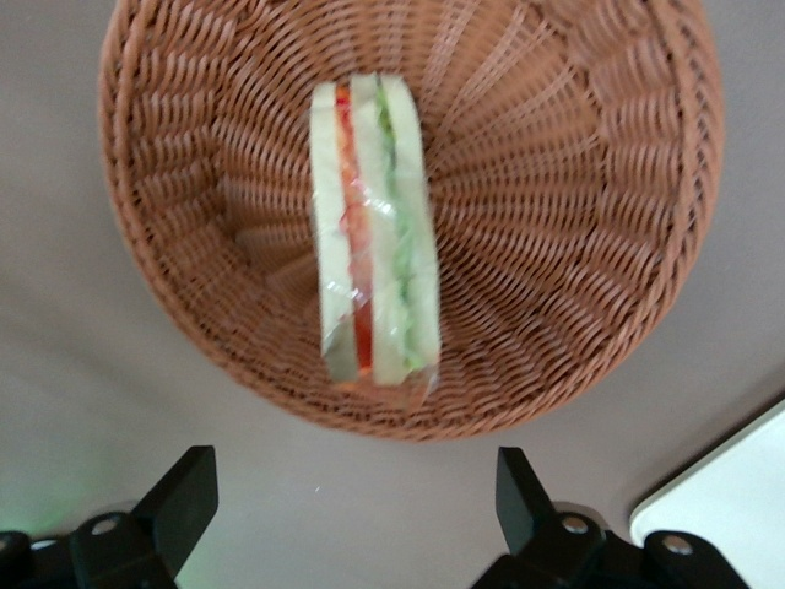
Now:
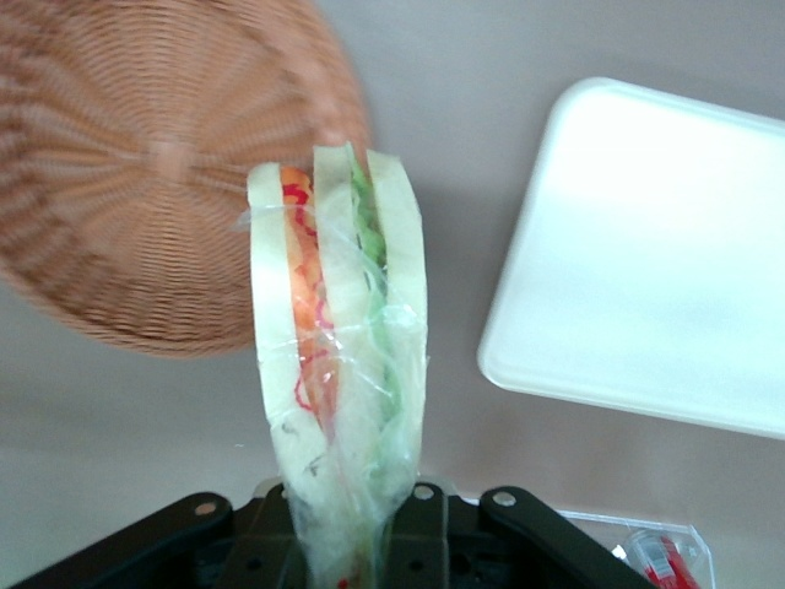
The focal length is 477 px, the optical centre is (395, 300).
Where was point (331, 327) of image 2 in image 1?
moved
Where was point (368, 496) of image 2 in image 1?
moved
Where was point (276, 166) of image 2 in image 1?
moved
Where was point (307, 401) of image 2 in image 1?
moved
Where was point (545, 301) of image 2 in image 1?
[750, 492]
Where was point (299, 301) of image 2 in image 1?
moved
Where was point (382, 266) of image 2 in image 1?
moved
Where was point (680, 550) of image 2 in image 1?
out of view
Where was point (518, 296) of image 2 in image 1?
[722, 476]
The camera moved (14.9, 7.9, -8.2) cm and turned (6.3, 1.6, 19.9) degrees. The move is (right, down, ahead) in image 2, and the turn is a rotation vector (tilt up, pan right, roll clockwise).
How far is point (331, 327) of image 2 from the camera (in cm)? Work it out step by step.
In image 1: it moved, so can't triangulate
Depth ~ 11.1 cm
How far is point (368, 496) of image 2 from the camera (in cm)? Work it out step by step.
In image 1: it moved, so can't triangulate
Depth ~ 10.3 cm
